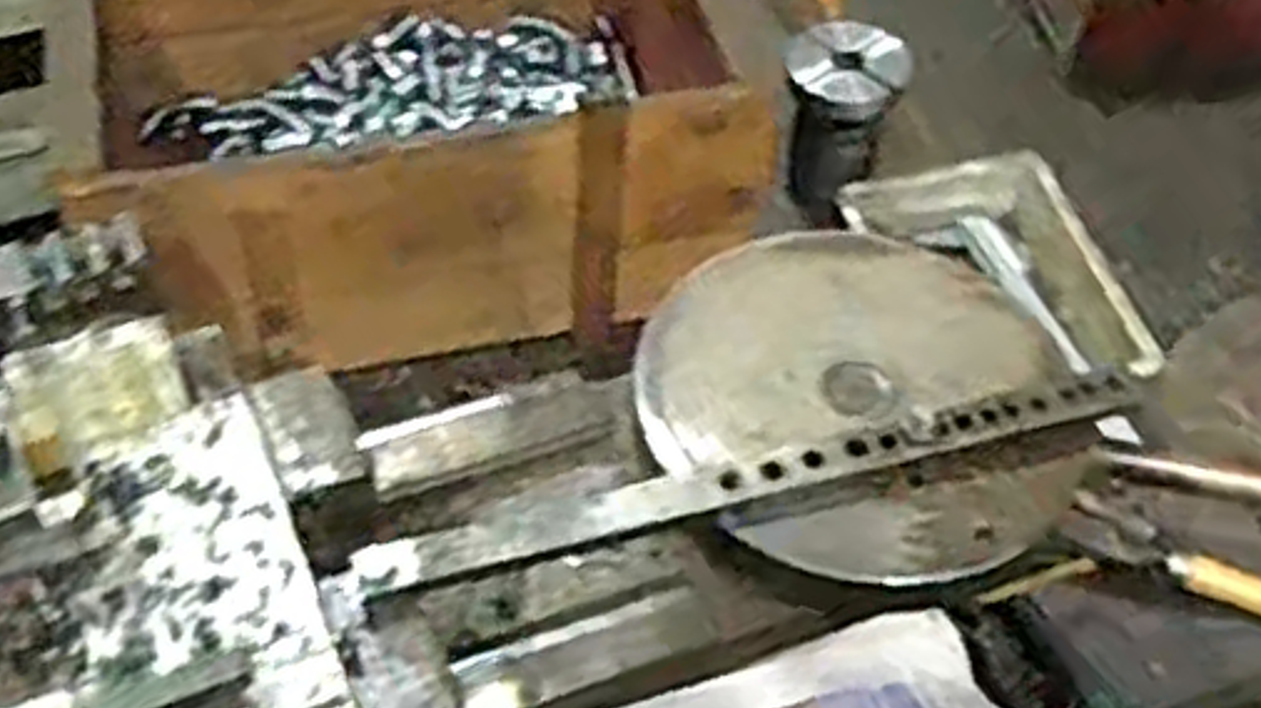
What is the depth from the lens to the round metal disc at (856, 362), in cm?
62.5
